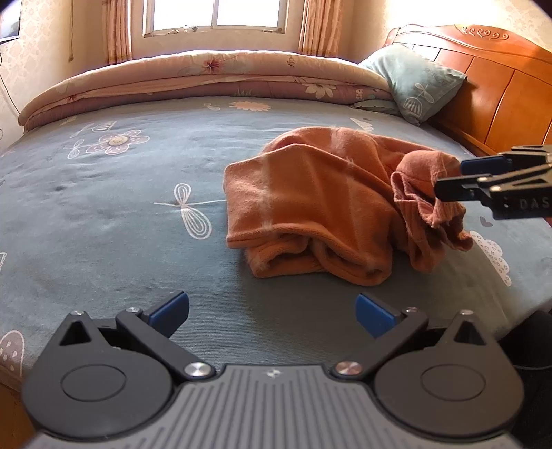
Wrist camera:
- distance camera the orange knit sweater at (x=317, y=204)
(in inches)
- 10.9 inches
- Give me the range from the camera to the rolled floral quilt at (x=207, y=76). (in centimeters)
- 89.4 centimeters
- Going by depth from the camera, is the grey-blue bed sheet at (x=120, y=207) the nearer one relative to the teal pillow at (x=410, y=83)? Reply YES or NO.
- YES
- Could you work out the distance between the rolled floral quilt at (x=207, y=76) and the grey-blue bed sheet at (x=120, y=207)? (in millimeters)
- 816 millimeters
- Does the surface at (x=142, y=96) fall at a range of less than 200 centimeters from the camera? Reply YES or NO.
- YES
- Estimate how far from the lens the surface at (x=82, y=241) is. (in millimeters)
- 285 millimeters
